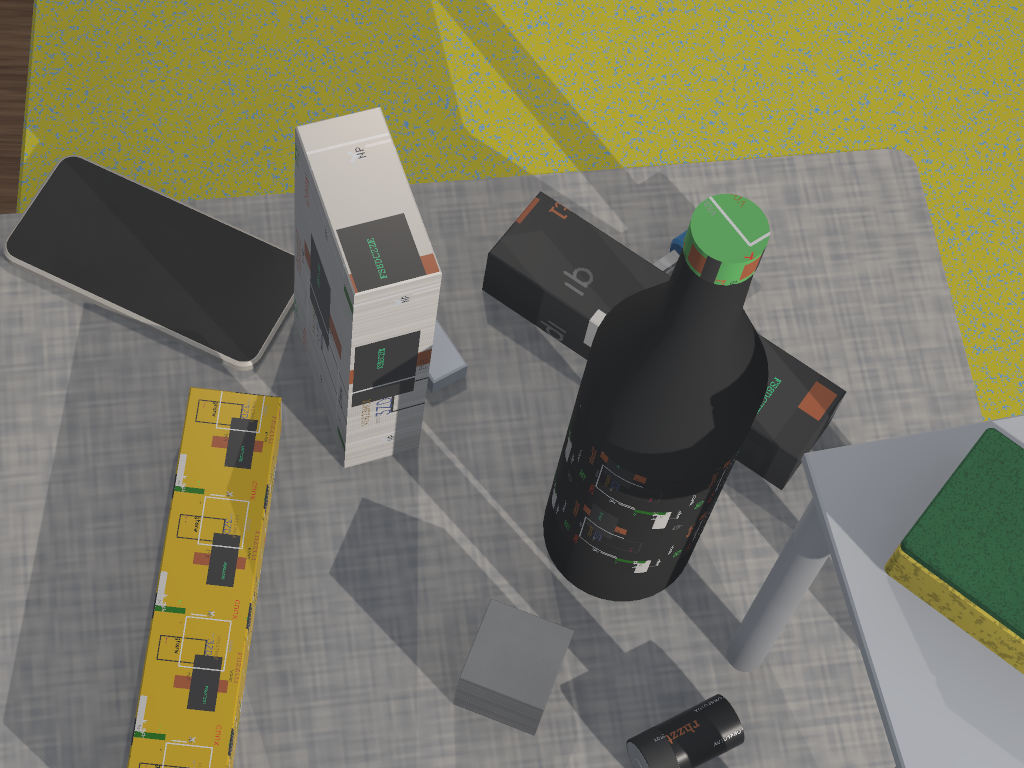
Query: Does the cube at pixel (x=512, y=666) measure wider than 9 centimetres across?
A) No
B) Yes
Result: A
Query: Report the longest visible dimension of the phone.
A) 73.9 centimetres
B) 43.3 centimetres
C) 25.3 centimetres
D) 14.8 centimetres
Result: D
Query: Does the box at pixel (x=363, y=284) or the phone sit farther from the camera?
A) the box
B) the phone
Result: B
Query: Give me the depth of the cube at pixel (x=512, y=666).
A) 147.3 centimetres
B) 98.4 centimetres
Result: B
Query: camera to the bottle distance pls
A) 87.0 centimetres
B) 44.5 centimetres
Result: A
